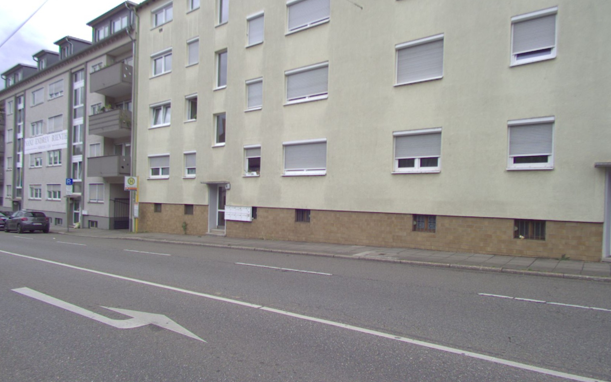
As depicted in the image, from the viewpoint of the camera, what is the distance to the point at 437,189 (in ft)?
40.8

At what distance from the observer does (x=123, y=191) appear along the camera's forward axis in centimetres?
2595

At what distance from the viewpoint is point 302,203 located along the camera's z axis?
15559 millimetres

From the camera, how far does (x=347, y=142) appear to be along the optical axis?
1437cm

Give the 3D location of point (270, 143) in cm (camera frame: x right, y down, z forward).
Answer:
(-153, -198, 1664)

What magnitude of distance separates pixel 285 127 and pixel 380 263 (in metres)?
7.65

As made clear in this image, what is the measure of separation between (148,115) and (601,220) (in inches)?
845

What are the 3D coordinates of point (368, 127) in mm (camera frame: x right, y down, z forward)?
(2242, -2210, 13908)

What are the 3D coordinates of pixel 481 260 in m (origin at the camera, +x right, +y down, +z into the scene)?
(4.63, 1.79, 10.39)

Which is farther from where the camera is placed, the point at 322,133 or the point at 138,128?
the point at 138,128

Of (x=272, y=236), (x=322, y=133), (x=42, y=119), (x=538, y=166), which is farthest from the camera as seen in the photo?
(x=42, y=119)

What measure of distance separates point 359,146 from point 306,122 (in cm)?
266

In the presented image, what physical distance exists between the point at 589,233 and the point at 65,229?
31218 mm

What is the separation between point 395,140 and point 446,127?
5.71 ft

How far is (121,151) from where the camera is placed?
26784 millimetres

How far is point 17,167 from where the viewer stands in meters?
36.6

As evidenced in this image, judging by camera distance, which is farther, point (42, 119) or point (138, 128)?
point (42, 119)

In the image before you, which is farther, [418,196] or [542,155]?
[418,196]

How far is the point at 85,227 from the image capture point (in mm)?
27171

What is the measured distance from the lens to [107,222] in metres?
25.2

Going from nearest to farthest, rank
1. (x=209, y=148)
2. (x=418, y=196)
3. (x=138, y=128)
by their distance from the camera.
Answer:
(x=418, y=196) < (x=209, y=148) < (x=138, y=128)

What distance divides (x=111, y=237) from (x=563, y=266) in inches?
825

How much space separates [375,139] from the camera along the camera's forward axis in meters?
13.7
